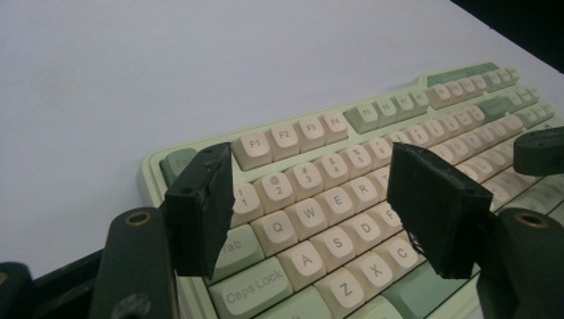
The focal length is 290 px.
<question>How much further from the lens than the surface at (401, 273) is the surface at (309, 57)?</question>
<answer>0.154 meters</answer>
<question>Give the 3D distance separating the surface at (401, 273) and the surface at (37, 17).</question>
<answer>0.328 meters</answer>
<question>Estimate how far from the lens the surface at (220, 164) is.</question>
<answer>0.091 meters</answer>
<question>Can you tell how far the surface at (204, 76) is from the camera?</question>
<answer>0.239 meters</answer>
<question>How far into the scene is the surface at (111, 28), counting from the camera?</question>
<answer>0.251 meters</answer>
